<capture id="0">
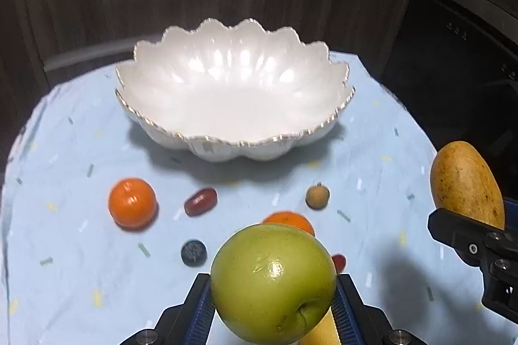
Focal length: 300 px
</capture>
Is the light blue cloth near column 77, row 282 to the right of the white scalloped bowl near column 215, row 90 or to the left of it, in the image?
left

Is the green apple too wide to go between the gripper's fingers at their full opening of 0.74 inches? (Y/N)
Y

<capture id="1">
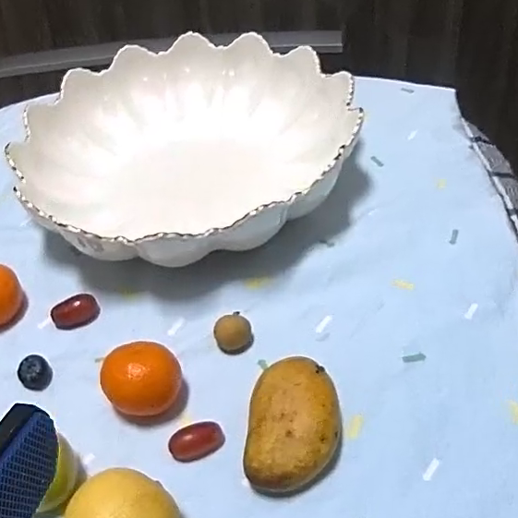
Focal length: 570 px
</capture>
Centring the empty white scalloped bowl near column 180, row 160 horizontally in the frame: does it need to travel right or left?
right

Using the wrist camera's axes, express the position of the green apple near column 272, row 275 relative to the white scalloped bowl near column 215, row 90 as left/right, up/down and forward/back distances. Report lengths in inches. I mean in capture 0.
3 to the right, then 7 down, then 11 back

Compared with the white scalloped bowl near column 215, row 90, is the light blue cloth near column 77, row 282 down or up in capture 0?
down

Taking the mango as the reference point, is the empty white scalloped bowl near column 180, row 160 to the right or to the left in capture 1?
left

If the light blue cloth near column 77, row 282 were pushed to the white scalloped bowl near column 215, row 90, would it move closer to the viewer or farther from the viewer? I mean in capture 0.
farther

